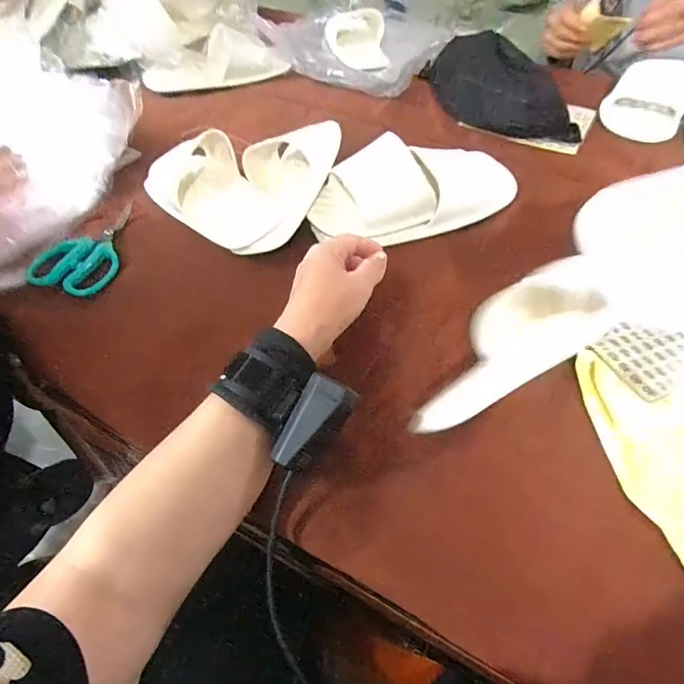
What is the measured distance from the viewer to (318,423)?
11.78 inches

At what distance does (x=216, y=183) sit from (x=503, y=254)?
0.342m

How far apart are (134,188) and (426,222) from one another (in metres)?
0.362

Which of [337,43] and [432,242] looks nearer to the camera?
[432,242]

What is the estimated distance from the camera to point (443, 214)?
1.768 ft

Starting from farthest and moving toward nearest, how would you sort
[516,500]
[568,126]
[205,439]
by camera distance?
1. [568,126]
2. [516,500]
3. [205,439]

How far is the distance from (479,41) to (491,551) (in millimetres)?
811

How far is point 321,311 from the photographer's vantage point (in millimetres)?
335

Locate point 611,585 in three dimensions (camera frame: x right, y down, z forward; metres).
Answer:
(0.191, 0.177, 0.323)

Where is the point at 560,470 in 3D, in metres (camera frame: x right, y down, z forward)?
(0.171, 0.104, 0.364)

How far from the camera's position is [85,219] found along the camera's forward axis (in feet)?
1.682

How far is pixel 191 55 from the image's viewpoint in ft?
2.569

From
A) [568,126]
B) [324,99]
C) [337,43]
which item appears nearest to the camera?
[568,126]

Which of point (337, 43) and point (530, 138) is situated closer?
point (530, 138)

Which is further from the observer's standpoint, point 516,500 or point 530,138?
point 530,138

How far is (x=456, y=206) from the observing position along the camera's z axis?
1.781 feet

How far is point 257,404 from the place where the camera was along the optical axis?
0.310 metres

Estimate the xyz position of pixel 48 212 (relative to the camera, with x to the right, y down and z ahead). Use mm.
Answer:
(-336, -144, 503)

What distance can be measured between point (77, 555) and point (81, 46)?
2.879 ft

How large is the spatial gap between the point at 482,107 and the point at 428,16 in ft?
4.857

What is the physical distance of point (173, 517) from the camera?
10.43 inches

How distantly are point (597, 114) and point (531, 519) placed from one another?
69.4 centimetres

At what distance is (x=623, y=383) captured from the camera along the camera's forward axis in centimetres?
41.9
